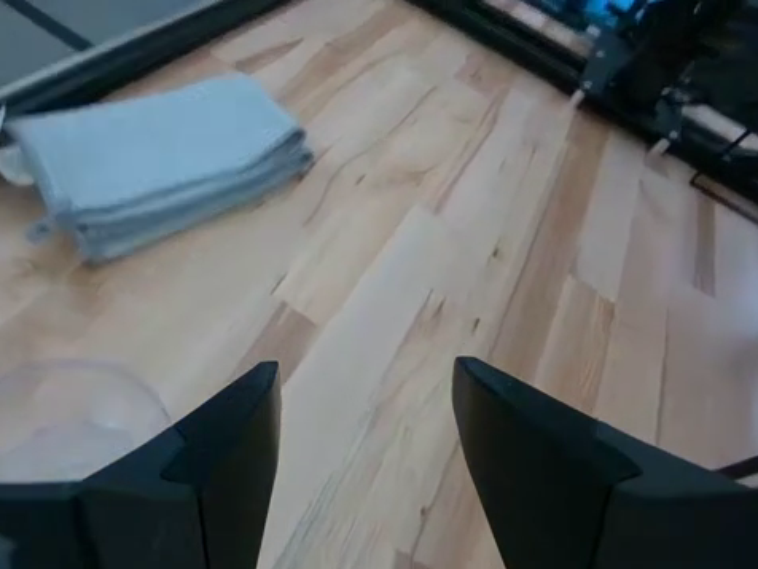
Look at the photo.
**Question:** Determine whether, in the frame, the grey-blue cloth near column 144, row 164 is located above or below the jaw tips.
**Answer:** The grey-blue cloth near column 144, row 164 appears above the jaw tips in the frame.

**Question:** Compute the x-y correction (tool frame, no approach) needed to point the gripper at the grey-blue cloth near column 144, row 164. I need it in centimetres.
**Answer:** Correction is 11.8 centimetres to the left and 2.1 centimetres up.

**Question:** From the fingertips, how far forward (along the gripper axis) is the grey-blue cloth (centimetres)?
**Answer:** Around 22.7 centimetres to go.

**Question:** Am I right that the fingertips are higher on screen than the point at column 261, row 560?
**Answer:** Yes.

